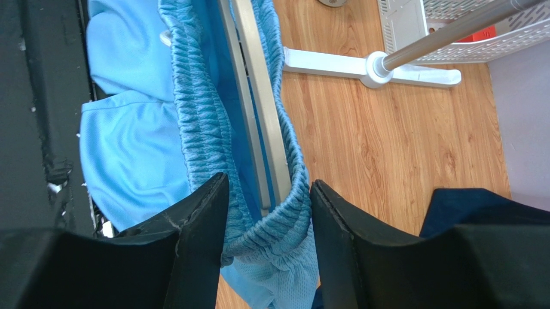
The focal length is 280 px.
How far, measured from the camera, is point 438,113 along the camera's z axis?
53.4 cm

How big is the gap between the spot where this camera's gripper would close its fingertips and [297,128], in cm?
30.1

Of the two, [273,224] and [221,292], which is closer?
[273,224]

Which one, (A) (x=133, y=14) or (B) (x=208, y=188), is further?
(A) (x=133, y=14)

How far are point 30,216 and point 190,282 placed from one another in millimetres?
359

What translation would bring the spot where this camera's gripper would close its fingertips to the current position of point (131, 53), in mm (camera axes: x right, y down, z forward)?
(-172, -141, 190)

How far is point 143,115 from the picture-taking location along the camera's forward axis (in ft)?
1.14

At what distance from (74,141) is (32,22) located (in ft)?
0.51

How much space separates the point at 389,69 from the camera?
1.455 feet

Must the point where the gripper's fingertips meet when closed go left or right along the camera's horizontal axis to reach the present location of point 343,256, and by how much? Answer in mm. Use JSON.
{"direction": "right", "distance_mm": 22}

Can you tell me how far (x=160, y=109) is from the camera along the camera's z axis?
0.34 meters

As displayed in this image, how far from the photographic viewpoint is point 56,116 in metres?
0.34

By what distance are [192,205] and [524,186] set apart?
709 millimetres

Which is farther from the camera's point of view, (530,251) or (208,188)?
(208,188)

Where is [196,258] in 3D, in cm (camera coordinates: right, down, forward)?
(-2.4, 3.3, 8.8)

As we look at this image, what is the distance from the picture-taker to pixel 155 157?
349 mm

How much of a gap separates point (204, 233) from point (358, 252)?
2.09 inches

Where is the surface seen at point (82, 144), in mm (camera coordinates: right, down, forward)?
(-231, -11, 335)

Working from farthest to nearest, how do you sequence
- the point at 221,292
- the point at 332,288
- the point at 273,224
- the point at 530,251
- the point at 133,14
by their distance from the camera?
the point at 221,292
the point at 133,14
the point at 273,224
the point at 332,288
the point at 530,251

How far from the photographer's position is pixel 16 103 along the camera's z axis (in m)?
0.33

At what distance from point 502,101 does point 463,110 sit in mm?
96

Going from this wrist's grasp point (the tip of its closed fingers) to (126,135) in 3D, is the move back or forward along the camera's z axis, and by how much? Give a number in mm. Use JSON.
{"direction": "forward", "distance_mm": 194}

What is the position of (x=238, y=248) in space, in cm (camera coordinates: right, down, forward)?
(-1.6, 4.5, 13.0)

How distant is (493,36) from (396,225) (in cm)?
38.7

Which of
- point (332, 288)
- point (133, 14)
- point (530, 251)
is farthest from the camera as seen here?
point (133, 14)

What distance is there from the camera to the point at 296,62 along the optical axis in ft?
1.40

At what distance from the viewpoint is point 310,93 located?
0.45 metres
